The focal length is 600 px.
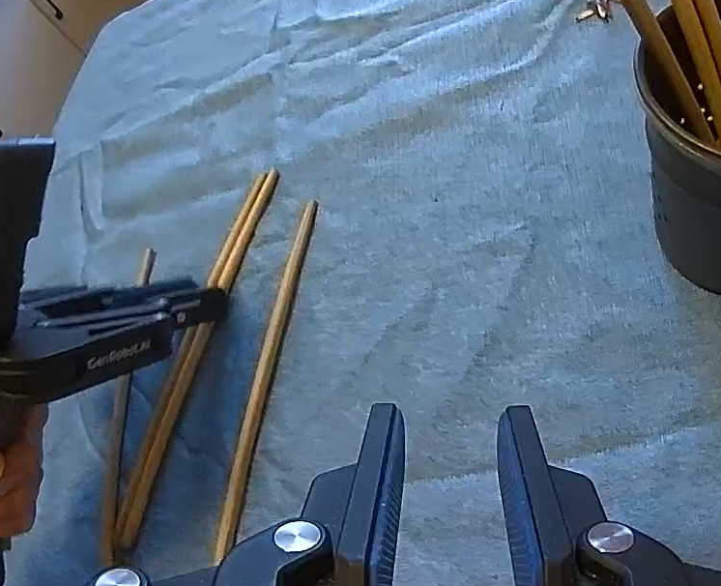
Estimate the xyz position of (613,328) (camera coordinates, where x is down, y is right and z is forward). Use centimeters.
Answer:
(1.6, 10.5, 23.2)

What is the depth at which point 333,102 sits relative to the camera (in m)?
0.365

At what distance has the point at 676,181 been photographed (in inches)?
6.81

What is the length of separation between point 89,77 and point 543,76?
48.7 centimetres

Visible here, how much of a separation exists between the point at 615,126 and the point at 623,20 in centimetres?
8.1

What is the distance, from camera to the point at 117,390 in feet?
1.129

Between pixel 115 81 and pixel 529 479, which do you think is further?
pixel 115 81

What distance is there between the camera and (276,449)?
0.921 ft

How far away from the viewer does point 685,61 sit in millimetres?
173

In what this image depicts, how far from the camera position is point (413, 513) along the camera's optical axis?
23.8 cm

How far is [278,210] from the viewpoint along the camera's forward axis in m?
0.344

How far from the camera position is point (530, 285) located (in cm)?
25.7

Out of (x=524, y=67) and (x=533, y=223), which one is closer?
(x=533, y=223)

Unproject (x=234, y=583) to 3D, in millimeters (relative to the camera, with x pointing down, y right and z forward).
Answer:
(39, -18, 72)

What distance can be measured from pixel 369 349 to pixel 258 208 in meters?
0.120

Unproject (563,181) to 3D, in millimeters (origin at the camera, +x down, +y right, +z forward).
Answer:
(-54, 97, 270)

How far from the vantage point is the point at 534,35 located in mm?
316

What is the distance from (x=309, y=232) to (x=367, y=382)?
9.6 centimetres

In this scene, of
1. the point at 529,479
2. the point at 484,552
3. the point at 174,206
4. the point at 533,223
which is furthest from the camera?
the point at 174,206

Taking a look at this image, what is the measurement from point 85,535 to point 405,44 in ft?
1.208

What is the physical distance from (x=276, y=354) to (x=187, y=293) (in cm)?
5.7

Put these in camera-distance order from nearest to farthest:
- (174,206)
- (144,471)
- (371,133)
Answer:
1. (144,471)
2. (371,133)
3. (174,206)

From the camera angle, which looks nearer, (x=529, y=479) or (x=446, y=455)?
(x=529, y=479)
